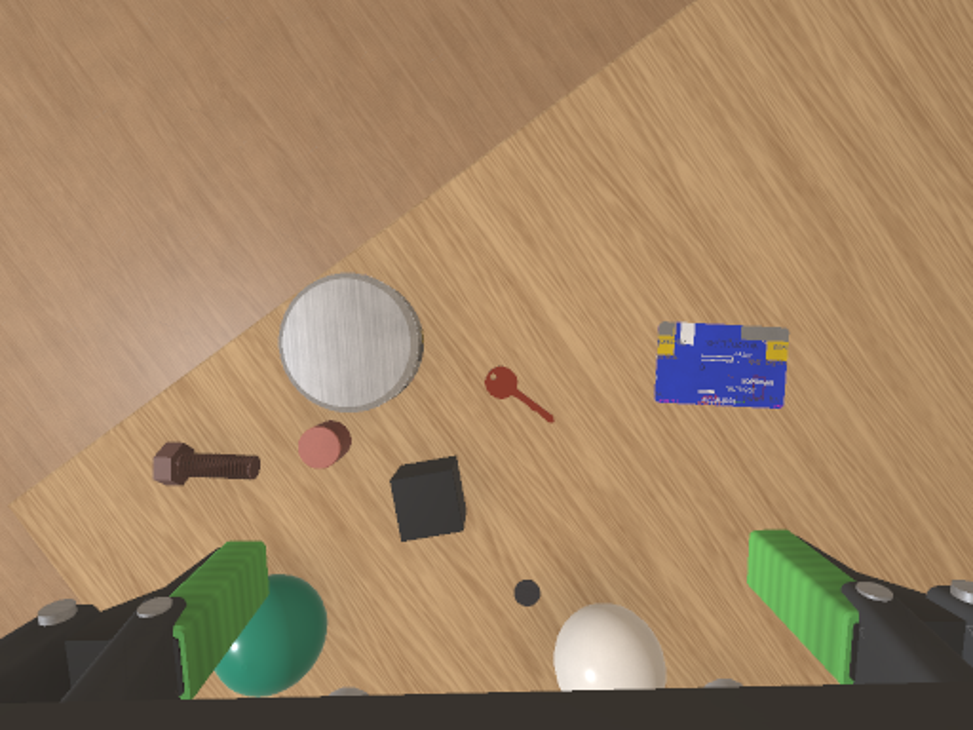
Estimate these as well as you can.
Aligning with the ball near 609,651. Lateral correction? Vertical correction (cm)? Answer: Right 6.6 centimeters and down 14.4 centimeters.
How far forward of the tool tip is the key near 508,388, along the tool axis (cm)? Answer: ~22.9 centimeters.
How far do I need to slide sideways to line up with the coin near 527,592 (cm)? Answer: Right 2.5 centimeters.
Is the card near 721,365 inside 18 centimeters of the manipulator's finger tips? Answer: No.
